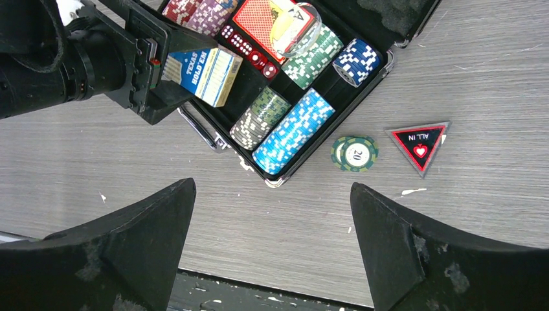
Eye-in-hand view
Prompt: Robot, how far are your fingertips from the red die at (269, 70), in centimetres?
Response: 23.6

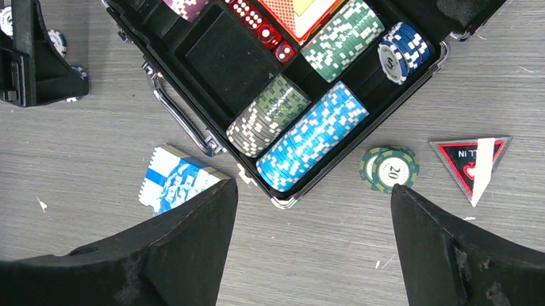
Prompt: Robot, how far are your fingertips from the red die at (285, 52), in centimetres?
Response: 20.3

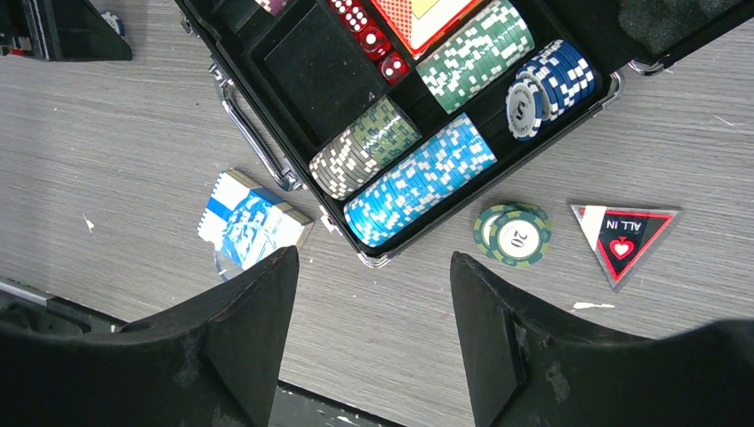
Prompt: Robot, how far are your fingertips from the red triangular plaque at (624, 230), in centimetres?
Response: 20.6

